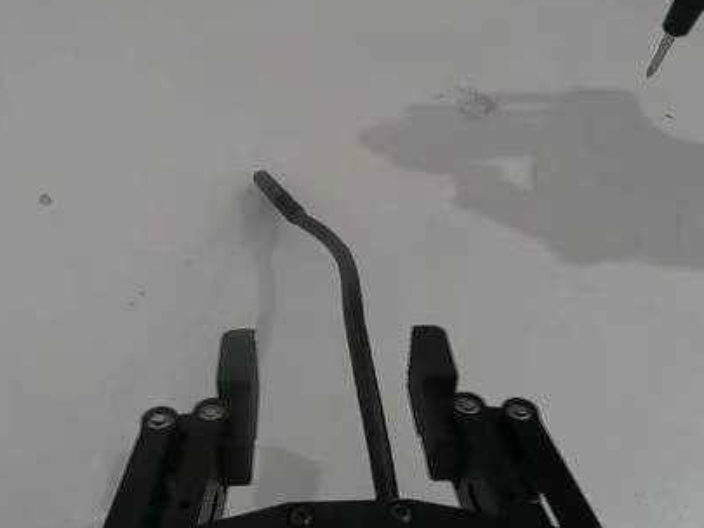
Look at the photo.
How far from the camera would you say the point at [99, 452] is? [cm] The camera is 22.4 cm from the point at [99, 452].
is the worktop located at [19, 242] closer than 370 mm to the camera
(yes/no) Yes
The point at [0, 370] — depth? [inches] The point at [0, 370] sits about 9.5 in away.
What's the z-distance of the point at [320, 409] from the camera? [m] The depth is 0.233 m.
